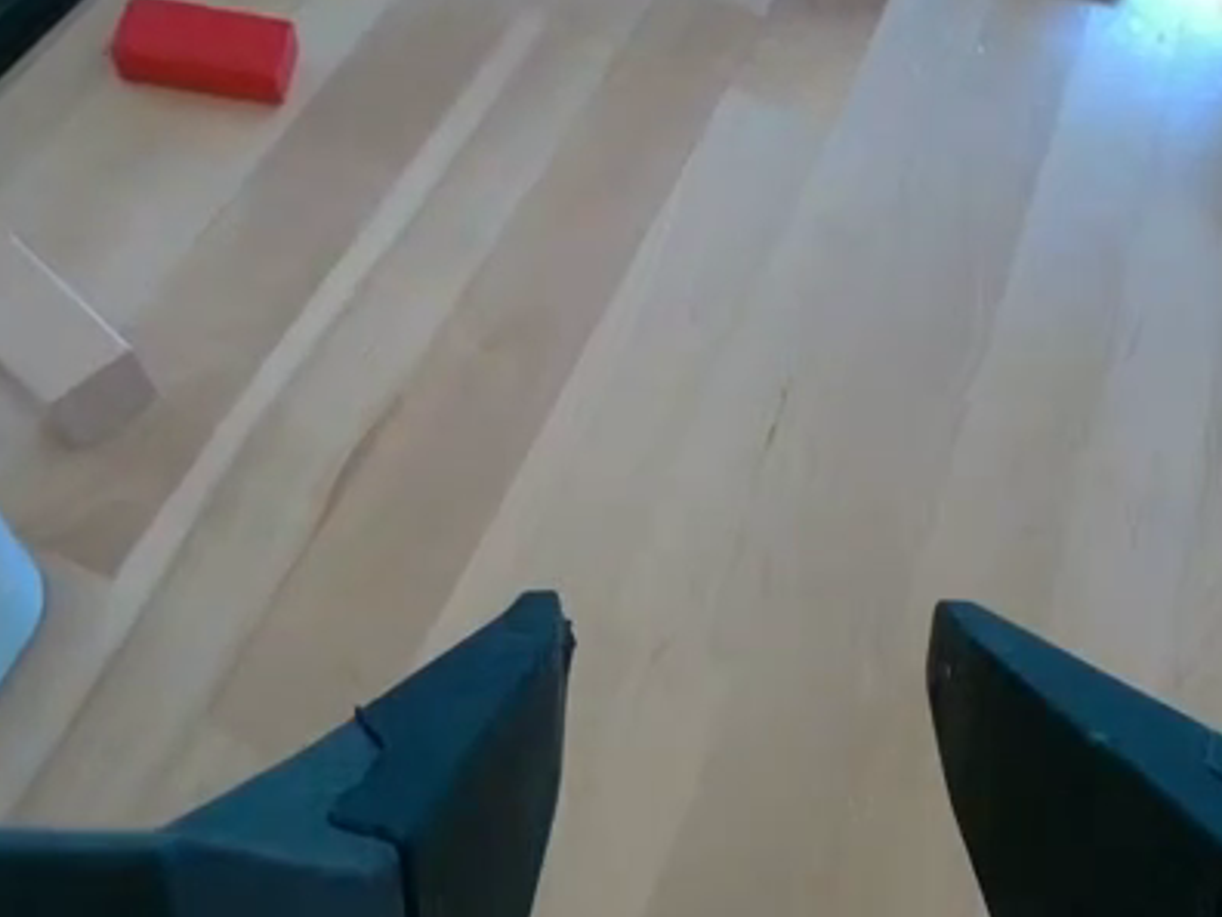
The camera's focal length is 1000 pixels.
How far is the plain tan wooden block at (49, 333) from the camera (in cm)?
29.4
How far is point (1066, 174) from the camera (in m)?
0.447
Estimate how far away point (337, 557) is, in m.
0.319
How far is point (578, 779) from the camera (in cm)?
30.4
